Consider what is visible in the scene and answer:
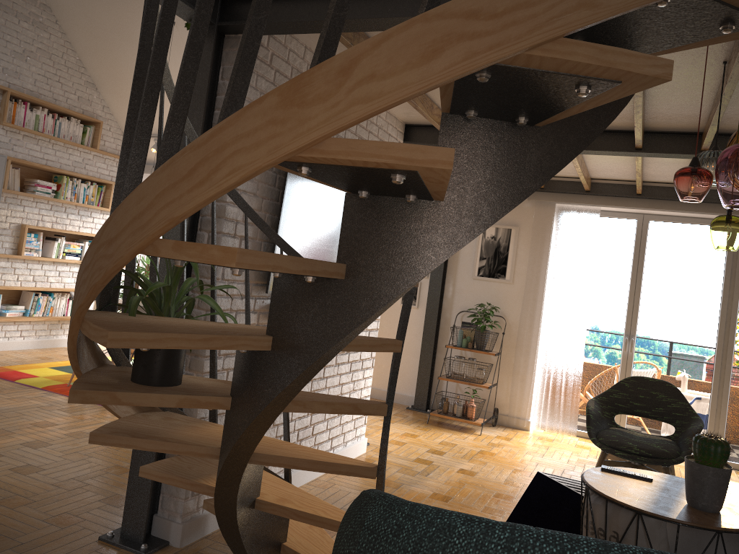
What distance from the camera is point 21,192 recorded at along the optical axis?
681 cm

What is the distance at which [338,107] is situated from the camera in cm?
118

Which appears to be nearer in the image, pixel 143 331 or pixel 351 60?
pixel 351 60

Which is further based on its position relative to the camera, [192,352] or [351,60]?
[192,352]

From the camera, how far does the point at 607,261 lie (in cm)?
633

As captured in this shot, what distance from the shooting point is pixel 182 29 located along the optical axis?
6.55 m

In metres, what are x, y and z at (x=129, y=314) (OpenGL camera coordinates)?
(-0.70, -0.19, -1.85)

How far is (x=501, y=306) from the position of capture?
6467 millimetres

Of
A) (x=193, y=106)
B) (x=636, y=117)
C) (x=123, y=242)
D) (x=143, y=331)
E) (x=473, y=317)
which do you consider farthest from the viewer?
(x=473, y=317)

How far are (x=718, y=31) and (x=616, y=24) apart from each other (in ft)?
0.74

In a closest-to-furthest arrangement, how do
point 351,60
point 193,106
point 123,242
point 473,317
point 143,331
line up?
point 351,60 → point 123,242 → point 143,331 → point 193,106 → point 473,317

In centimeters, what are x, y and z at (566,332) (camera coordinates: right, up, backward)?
(191, -80, -620)

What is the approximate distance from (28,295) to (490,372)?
204 inches

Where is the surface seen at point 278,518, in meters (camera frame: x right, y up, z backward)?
(-0.36, -1.07, -2.55)

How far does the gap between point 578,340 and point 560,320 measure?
26 centimetres

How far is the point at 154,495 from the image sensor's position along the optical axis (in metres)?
2.93

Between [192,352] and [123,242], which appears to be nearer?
[123,242]

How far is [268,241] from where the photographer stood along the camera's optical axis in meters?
3.29

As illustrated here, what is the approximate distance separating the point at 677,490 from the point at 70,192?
277 inches

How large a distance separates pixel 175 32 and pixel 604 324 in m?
5.25

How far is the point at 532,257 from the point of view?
20.8 ft

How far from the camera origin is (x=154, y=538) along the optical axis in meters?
2.88

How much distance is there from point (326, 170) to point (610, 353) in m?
5.60
